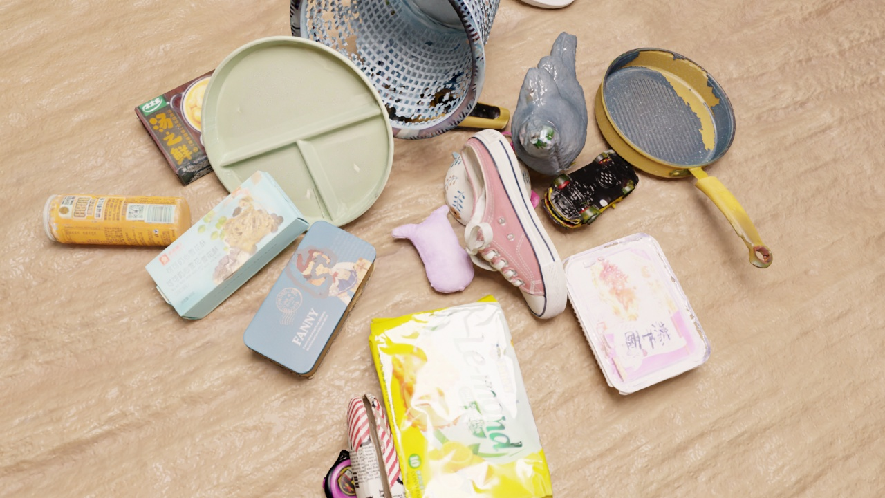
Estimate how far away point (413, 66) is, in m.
0.845
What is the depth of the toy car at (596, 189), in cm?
83.3
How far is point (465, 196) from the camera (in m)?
0.768
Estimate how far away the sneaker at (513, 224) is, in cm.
73.0
